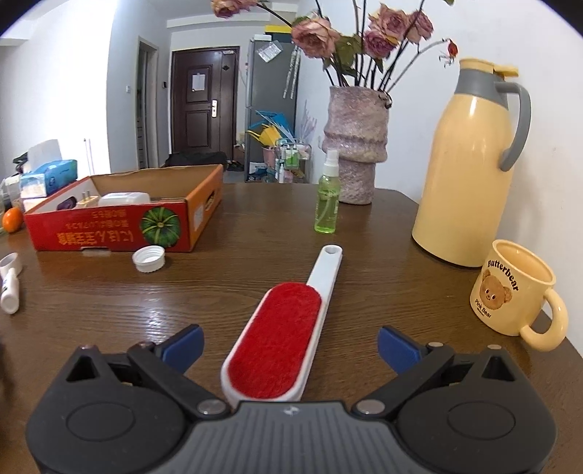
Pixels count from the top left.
From this vantage point, how far off is the spot at pixel [274, 208], in inches? Format: JSON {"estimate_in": 19.0}
The spot at pixel [212, 334] — depth, in inches? Format: JSON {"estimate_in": 8.7}
Work out whether the spot at pixel [100, 154] or the spot at pixel [99, 305] is the more distant one. Format: JSON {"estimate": "spot at pixel [100, 154]"}
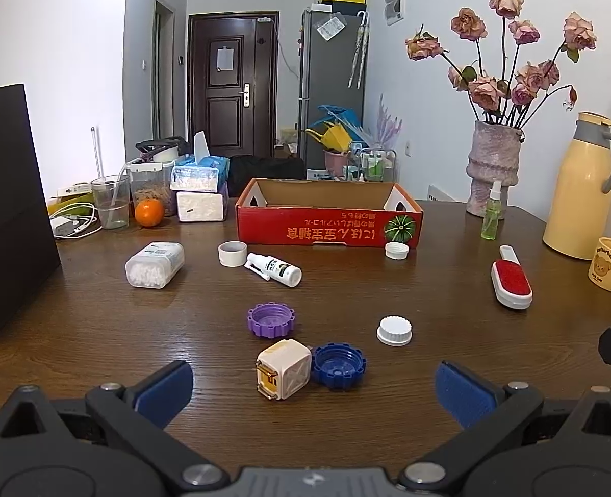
From this vantage point, how far off is the spot at pixel [108, 32], in inches? Format: JSON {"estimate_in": 90.6}
The spot at pixel [2, 206] — depth, in inches? Format: JSON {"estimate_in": 16.3}
Work out whether the spot at pixel [281, 112] or the spot at pixel [438, 137] is the more distant one. Format: JSON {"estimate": "spot at pixel [281, 112]"}
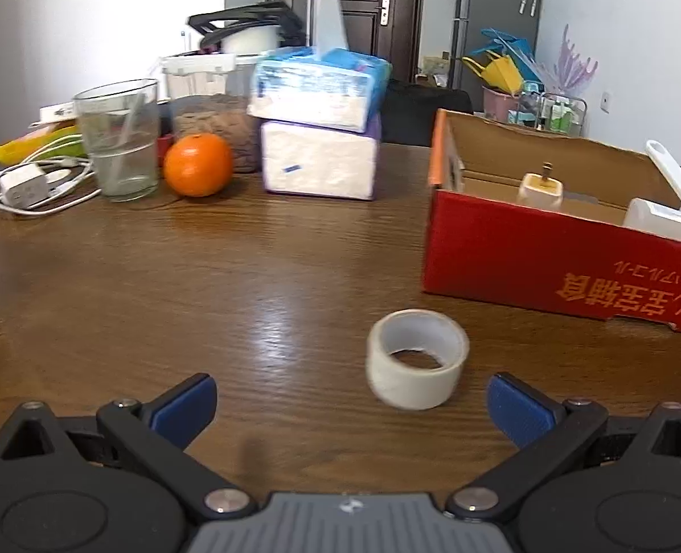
From this vantage point, how far off is the spot at pixel [430, 143], in inches? Format: JSON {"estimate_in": 59.9}
The spot at pixel [597, 135] — depth, in inches? Format: JSON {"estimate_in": 60.9}
Work out whether the spot at pixel [201, 145] or the spot at pixel [476, 335] is the more distant one. Format: JSON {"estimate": "spot at pixel [201, 145]"}
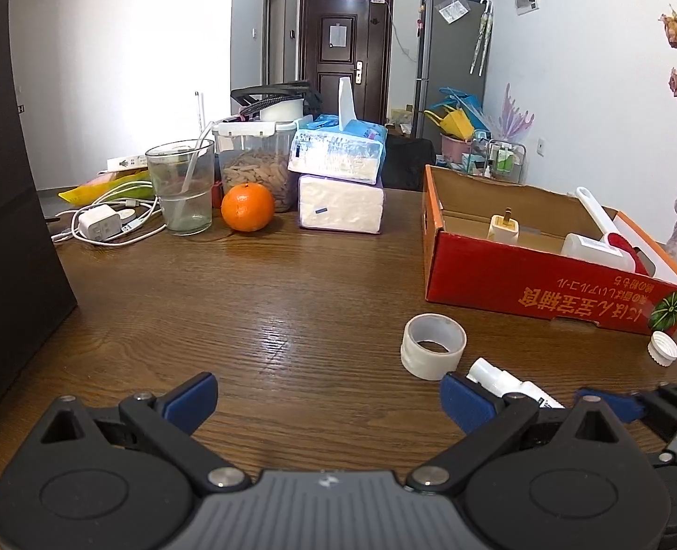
From this vantage point, how far off is the spot at pixel [335, 161], in inches? Format: JSON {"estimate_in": 14.6}
The spot at pixel [470, 369] — depth, in inches? Format: JSON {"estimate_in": 8.6}
Work out whether the spot at pixel [167, 166] or the spot at pixel [438, 531] is the more distant one. Format: JSON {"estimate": "spot at pixel [167, 166]"}
